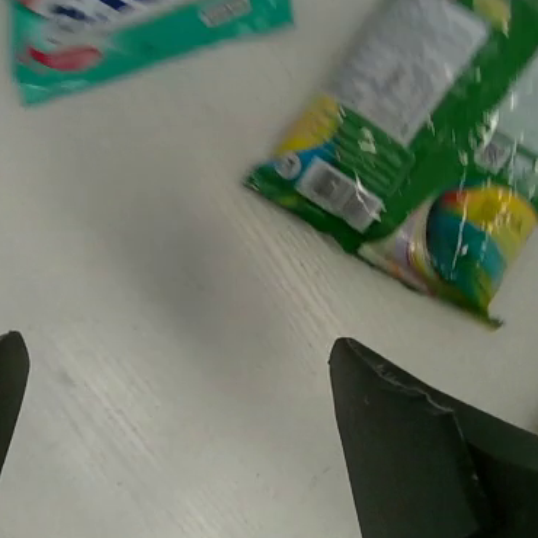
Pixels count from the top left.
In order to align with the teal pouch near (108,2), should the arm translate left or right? left
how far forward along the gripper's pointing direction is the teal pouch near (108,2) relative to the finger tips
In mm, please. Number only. 179
